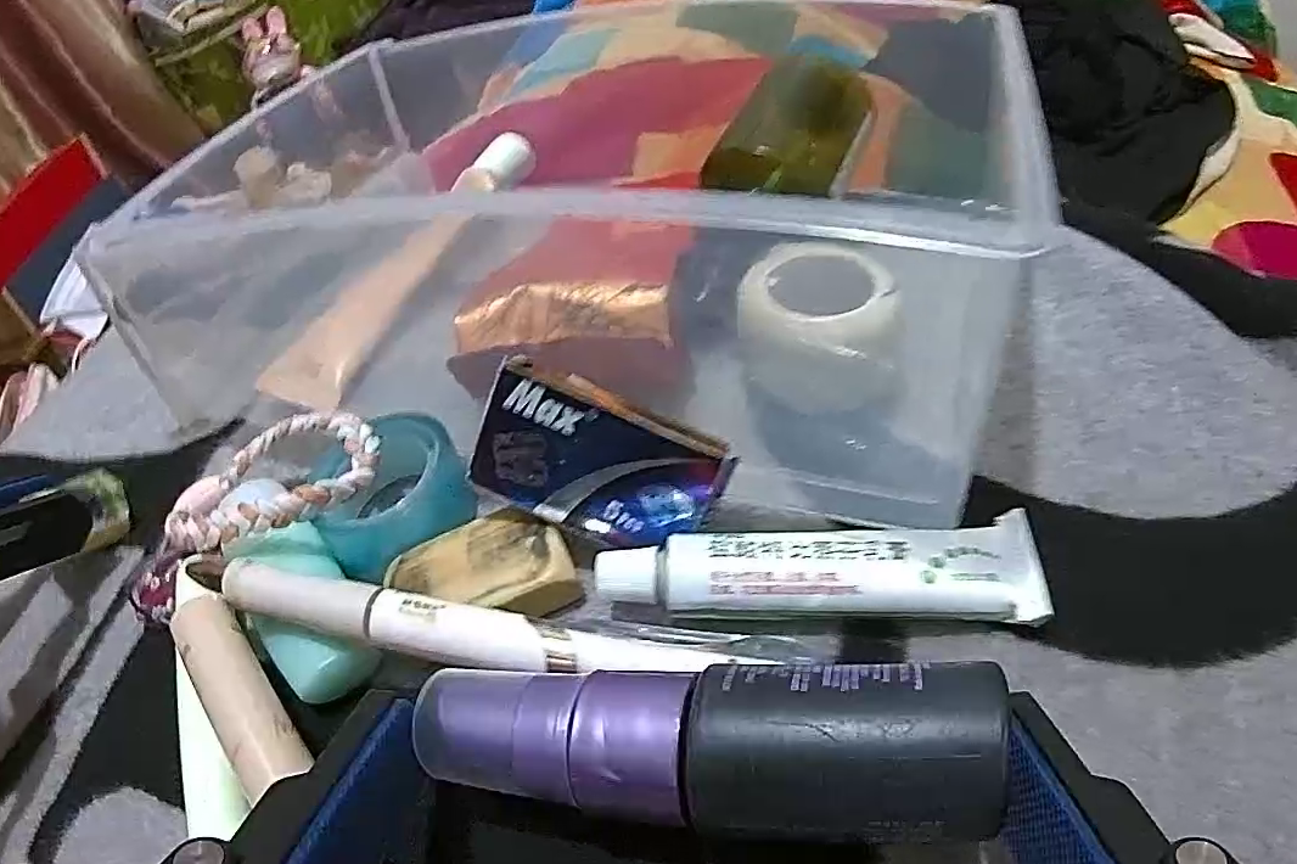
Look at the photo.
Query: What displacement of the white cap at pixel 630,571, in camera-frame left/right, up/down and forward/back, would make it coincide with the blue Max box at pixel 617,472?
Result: 0.3 centimetres to the left; 1.8 centimetres up; 0.7 centimetres forward
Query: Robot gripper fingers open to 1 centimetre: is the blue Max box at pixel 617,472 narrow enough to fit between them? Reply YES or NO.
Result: NO
